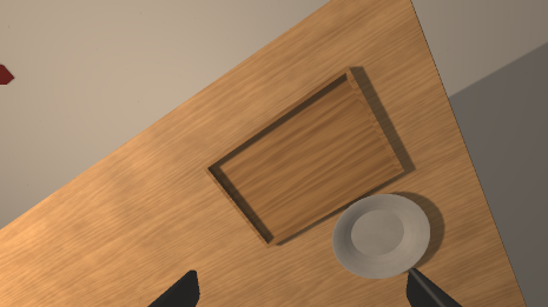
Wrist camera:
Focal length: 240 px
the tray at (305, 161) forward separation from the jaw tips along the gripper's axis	25.0 centimetres
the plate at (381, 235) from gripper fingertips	30.5 centimetres
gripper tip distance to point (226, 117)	28.4 centimetres
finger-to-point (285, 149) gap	25.3 centimetres
